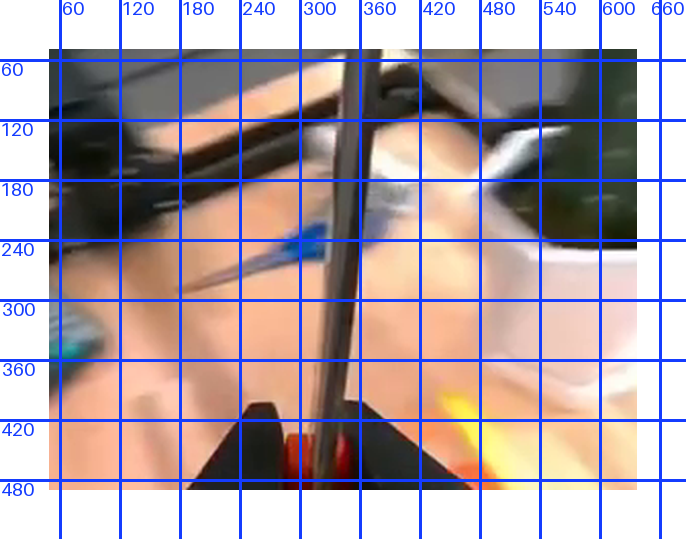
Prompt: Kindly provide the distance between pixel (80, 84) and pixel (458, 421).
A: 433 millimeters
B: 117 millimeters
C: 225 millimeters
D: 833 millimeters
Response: A: 433 millimeters

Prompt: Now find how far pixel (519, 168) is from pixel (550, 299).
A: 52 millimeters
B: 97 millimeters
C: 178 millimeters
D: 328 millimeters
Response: B: 97 millimeters

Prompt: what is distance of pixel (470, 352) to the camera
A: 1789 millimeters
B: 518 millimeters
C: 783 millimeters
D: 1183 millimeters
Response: B: 518 millimeters

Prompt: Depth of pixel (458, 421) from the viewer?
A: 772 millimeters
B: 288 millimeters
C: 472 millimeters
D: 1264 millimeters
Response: C: 472 millimeters

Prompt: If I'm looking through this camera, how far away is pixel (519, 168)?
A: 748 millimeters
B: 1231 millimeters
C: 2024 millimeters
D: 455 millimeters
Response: D: 455 millimeters

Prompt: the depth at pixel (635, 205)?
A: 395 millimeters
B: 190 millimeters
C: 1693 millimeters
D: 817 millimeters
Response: A: 395 millimeters

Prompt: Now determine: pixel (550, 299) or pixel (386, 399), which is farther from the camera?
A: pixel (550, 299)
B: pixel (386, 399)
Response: B: pixel (386, 399)

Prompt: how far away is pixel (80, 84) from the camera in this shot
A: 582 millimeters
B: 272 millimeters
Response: A: 582 millimeters

